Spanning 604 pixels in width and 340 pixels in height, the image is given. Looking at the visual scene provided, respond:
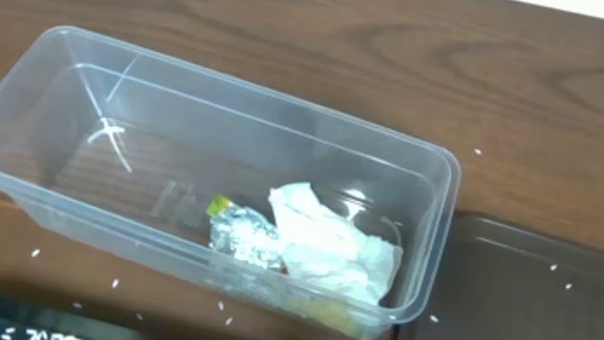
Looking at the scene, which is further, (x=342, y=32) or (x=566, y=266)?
(x=342, y=32)

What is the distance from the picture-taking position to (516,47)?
22.89 inches

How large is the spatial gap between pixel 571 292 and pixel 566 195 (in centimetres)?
9.5

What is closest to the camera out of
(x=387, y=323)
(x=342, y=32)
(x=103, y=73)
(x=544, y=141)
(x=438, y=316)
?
(x=387, y=323)

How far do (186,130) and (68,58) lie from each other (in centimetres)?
10.3

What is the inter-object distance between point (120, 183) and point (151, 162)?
1.22 inches

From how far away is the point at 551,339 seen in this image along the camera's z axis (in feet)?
1.374

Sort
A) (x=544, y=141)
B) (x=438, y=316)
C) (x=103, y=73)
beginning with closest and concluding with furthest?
(x=438, y=316), (x=103, y=73), (x=544, y=141)

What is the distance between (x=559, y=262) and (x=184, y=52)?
39.1 centimetres

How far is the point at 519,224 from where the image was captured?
1.529 feet

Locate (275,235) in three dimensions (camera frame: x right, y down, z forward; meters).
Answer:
(-0.019, 0.048, 0.416)

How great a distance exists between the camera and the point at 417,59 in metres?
0.566

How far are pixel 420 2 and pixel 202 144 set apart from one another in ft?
0.938

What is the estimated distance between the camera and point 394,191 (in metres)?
0.440

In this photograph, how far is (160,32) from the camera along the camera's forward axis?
22.51 inches

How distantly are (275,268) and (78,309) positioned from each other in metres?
0.149

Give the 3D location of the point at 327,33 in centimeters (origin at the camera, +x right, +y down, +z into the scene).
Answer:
(2.6, -13.5, 57.8)

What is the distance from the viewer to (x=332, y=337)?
417 millimetres

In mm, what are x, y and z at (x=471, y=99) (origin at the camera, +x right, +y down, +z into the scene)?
(164, -67, 544)

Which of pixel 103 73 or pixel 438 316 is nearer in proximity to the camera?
pixel 438 316

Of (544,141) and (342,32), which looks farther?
(342,32)

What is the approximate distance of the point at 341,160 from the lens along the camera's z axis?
440mm

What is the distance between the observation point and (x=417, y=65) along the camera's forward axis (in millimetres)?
563
